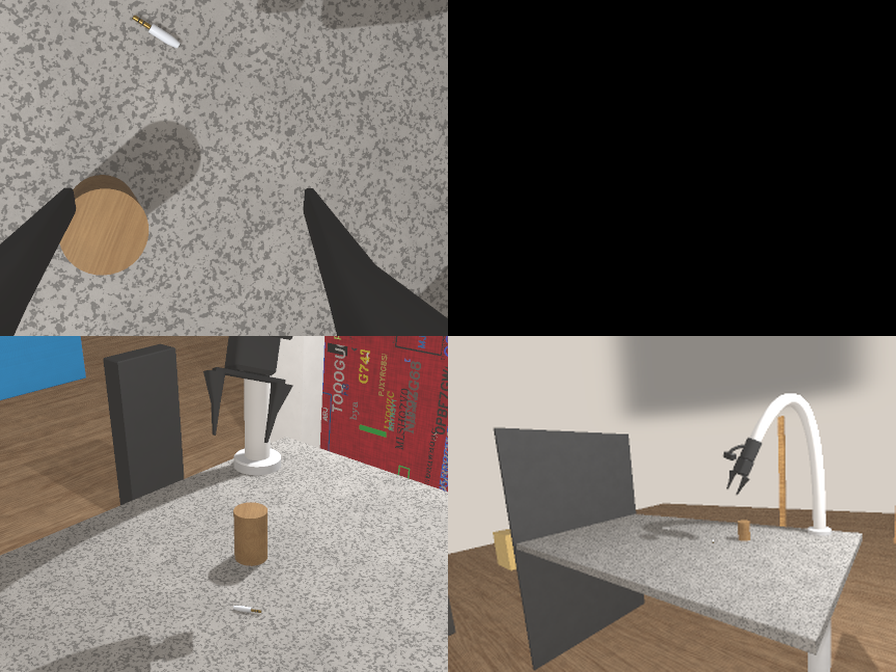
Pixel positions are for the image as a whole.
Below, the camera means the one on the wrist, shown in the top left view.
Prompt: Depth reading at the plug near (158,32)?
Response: 32.2 centimetres

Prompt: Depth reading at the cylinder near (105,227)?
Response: 25.3 centimetres

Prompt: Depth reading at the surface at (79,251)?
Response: 25.0 centimetres

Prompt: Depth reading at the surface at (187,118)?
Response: 33.9 centimetres

